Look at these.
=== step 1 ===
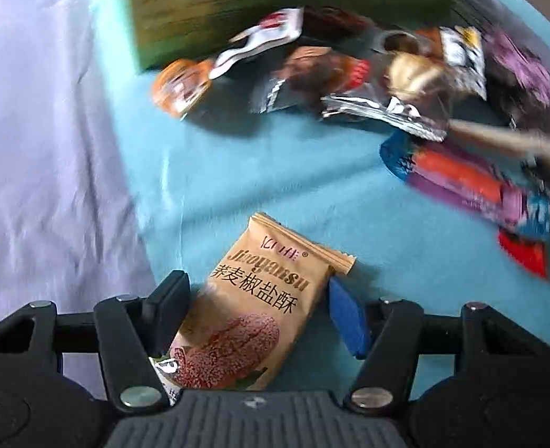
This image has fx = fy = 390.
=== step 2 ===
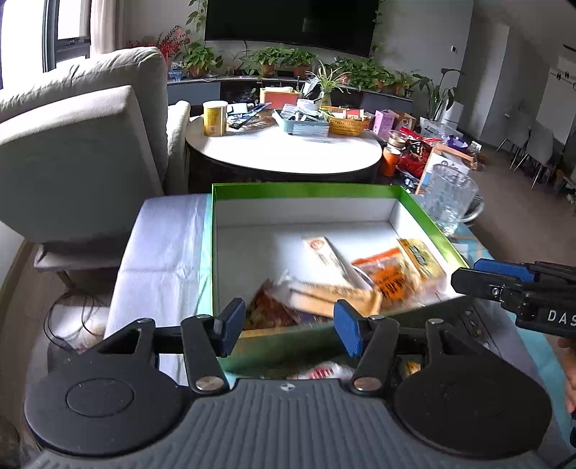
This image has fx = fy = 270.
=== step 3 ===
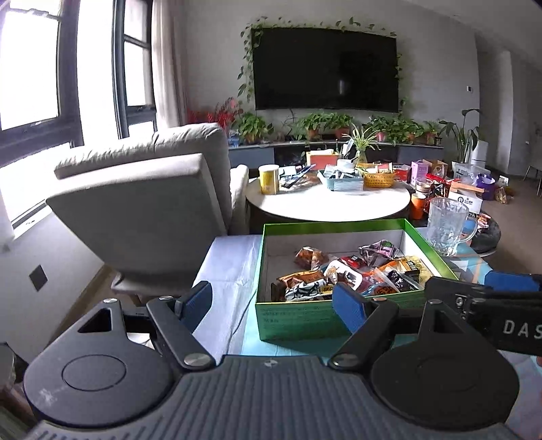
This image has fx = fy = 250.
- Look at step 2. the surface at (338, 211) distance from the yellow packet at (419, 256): 5.4 inches
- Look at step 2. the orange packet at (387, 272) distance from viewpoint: 11.5 inches
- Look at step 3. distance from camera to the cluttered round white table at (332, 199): 39.3 inches
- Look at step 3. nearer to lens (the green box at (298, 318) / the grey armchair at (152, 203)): the green box
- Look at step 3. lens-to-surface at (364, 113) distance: 96.9 inches
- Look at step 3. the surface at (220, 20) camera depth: 77.5 inches
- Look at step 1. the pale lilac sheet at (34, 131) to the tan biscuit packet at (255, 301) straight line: 6.4 inches
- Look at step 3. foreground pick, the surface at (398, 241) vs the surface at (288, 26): the surface at (398, 241)
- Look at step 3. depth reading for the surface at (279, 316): 11.3 inches
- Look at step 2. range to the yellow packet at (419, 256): 12.2 inches
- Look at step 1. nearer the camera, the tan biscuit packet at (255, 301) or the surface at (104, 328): the surface at (104, 328)
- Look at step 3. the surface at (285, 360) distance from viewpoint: 2.4 inches
